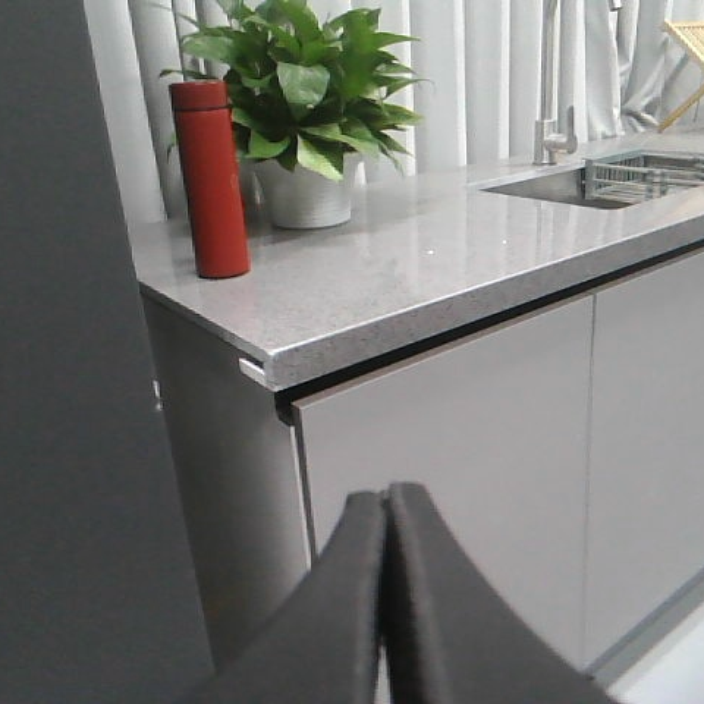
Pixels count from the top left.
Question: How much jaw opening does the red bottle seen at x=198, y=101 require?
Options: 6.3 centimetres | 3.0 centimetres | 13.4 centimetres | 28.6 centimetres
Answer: 6.3 centimetres

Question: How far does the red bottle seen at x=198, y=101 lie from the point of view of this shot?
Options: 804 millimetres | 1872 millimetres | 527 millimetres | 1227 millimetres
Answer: 804 millimetres

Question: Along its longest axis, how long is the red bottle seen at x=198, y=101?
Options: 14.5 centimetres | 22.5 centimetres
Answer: 22.5 centimetres

